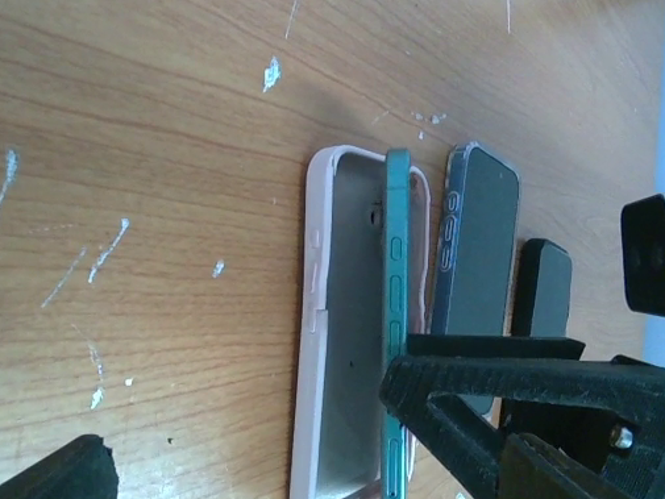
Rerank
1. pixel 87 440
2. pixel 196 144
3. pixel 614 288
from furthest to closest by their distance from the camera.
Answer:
pixel 614 288 > pixel 196 144 > pixel 87 440

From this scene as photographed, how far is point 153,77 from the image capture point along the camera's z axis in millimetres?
148

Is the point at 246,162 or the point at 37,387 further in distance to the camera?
the point at 246,162

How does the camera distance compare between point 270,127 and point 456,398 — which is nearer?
point 456,398

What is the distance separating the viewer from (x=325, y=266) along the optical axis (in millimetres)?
192

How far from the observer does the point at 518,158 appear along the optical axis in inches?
13.93

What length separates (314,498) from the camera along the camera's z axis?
194 mm

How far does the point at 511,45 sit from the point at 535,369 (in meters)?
0.260

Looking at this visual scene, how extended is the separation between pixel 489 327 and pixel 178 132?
21.8 centimetres

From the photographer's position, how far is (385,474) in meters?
0.169

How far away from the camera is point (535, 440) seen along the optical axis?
0.088 metres

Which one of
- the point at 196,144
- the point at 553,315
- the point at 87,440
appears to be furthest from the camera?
the point at 553,315

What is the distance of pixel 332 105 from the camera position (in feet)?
0.684

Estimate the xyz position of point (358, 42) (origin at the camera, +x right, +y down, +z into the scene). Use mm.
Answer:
(11, -86, 220)

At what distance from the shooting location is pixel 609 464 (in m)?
0.136

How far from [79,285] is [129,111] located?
0.164 feet

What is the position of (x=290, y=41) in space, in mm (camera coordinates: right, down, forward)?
(-16, -75, 190)

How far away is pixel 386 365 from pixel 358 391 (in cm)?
4.2

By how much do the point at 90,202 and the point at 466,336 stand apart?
0.163 meters

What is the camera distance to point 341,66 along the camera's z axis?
212 mm

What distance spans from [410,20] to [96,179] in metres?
0.176

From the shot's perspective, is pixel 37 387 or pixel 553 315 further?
pixel 553 315

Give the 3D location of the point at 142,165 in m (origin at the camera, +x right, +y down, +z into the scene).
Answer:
(-0.054, -0.024, 0.145)
